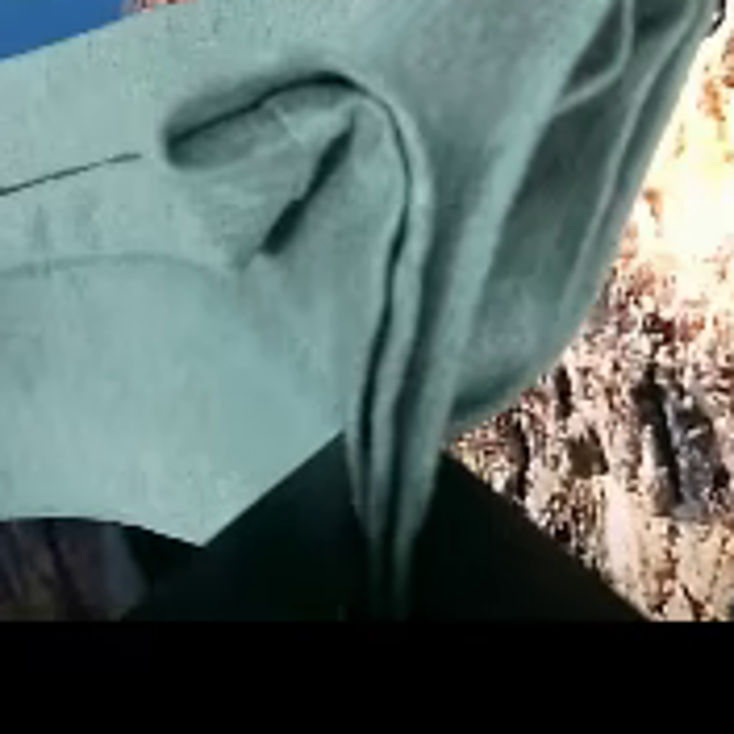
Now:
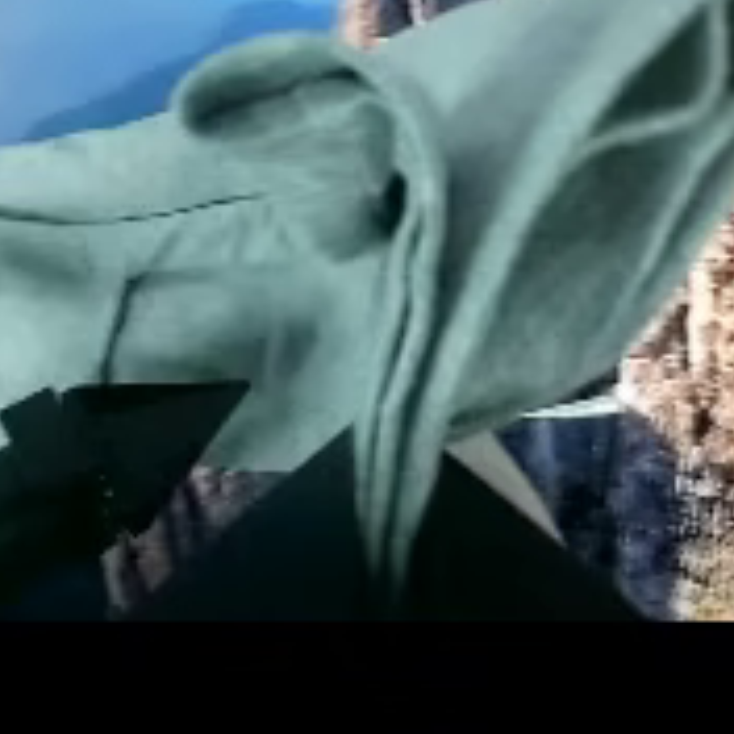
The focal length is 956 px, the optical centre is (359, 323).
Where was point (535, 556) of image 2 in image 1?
on the gripper
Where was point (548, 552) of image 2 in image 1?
on the gripper
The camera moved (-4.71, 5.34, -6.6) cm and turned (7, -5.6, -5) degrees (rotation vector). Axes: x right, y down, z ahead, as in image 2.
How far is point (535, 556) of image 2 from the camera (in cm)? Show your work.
Same point in image 1: it moves with the camera, so can't triangulate
Estimated depth ≈ 13.8 cm
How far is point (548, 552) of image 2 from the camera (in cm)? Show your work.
Same point in image 1: it moves with the camera, so can't triangulate
Estimated depth ≈ 14.1 cm
